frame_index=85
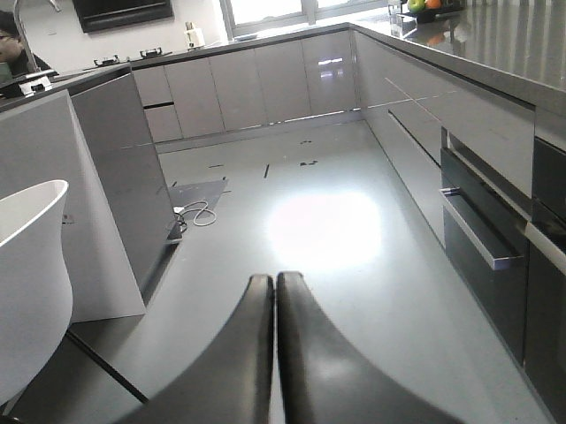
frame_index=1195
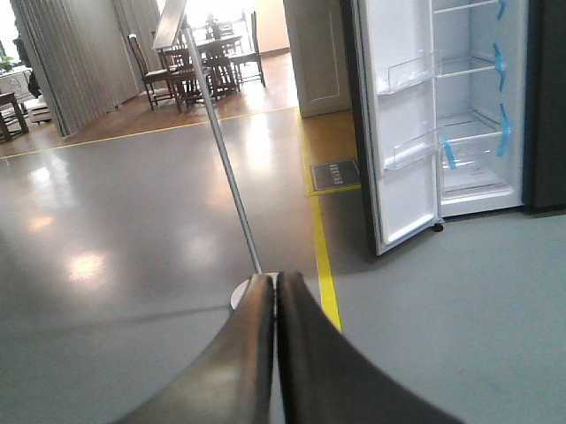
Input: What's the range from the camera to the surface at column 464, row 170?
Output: 1.85m
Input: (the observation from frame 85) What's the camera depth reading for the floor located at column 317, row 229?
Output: 2.11m
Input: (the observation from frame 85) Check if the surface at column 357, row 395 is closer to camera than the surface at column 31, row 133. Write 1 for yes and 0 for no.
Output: 1
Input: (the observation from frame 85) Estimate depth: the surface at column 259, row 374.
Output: 0.07m
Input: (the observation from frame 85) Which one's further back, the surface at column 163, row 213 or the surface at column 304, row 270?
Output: the surface at column 163, row 213
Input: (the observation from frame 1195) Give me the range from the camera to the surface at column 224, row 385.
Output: 0.07m
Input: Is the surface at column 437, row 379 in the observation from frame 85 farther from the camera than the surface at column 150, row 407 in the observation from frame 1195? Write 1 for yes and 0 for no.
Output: 1
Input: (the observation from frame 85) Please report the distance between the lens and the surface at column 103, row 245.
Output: 1.61m
